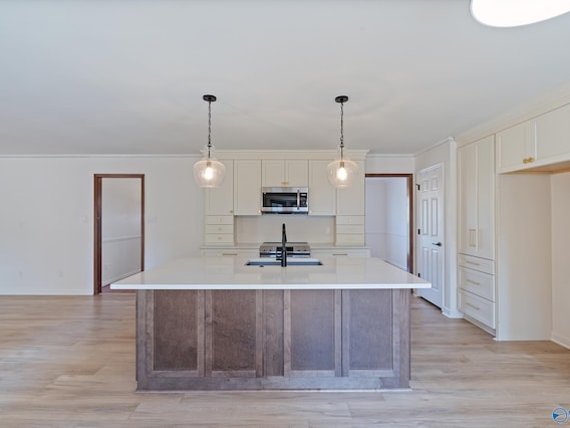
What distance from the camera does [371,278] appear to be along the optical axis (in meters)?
2.45

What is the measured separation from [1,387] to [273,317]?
2089mm

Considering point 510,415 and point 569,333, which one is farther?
point 569,333

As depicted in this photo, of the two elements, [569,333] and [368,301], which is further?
[569,333]

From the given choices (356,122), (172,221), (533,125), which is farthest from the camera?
(172,221)

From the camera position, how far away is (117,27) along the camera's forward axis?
6.07 ft

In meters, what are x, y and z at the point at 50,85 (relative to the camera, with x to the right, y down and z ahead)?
(-1.81, -0.99, 2.65)

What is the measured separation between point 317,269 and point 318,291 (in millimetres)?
440

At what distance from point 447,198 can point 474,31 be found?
2.88 metres

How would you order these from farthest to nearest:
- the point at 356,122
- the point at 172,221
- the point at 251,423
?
the point at 172,221 → the point at 356,122 → the point at 251,423

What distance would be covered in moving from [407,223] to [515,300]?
7.47 feet

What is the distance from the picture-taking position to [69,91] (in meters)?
2.78

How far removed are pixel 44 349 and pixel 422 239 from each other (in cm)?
487

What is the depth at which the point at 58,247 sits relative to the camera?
559 cm

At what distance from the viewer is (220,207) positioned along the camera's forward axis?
204 inches

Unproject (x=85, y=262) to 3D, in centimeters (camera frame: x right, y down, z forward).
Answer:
(-324, 79, 558)

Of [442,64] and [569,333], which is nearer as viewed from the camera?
[442,64]

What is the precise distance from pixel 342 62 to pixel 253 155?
304 centimetres

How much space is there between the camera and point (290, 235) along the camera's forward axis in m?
5.59

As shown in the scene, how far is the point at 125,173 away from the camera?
5.59m

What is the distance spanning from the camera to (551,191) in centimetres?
345

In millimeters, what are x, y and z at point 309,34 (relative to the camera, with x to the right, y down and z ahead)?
(137, -995, 1892)

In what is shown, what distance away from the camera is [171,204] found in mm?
5584
